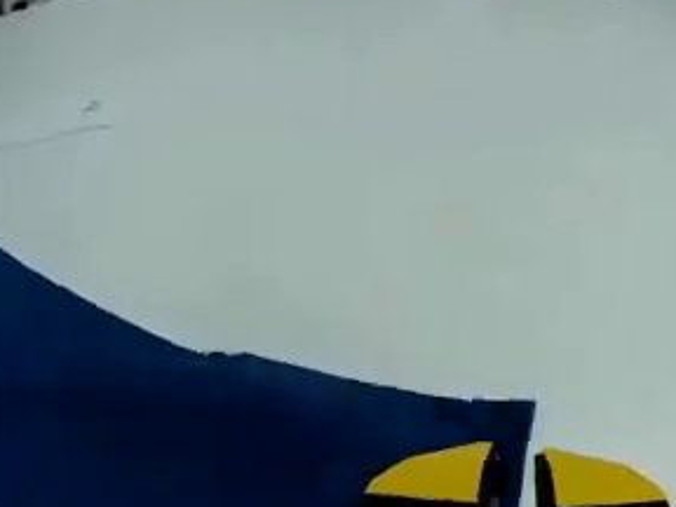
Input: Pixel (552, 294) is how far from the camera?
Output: around 7.6 inches
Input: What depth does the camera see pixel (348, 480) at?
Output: around 5.3 inches
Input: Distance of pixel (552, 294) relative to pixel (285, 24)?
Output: around 15.8 inches
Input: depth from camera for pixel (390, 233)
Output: around 9.1 inches
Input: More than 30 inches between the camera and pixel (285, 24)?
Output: no
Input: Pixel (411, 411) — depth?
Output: around 5.9 inches
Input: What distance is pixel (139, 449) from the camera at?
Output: around 6.1 inches
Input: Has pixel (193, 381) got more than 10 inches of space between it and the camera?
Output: no
